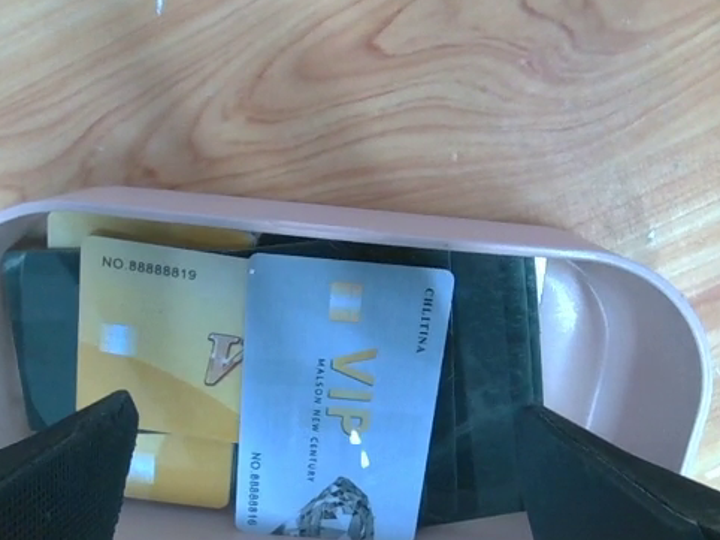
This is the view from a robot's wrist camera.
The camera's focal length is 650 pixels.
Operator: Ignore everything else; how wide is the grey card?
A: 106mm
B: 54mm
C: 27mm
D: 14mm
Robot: B
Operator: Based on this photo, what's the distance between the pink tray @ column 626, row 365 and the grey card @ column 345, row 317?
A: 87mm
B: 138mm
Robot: A
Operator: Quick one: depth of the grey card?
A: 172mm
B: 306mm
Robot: A
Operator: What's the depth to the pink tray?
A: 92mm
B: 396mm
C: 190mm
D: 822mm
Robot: C
